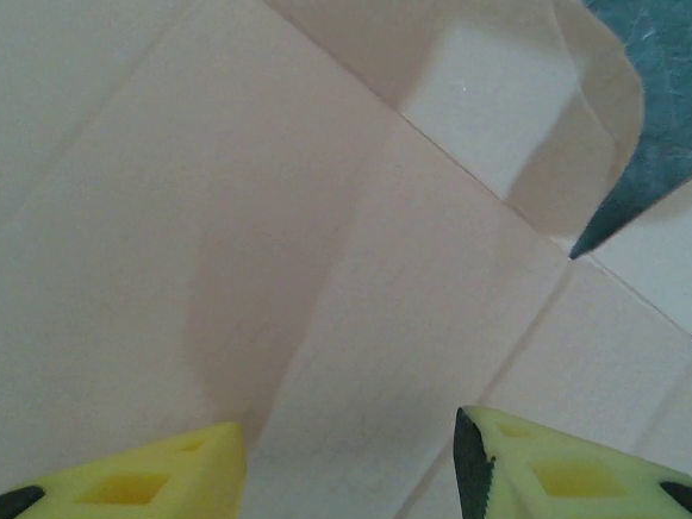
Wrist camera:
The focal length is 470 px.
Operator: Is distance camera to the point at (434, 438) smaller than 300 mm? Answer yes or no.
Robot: Yes
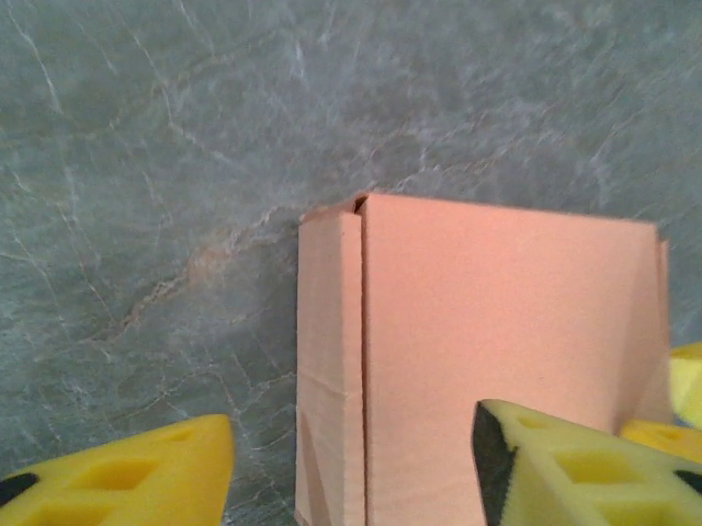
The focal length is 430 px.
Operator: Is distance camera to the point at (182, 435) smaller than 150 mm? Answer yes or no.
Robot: Yes
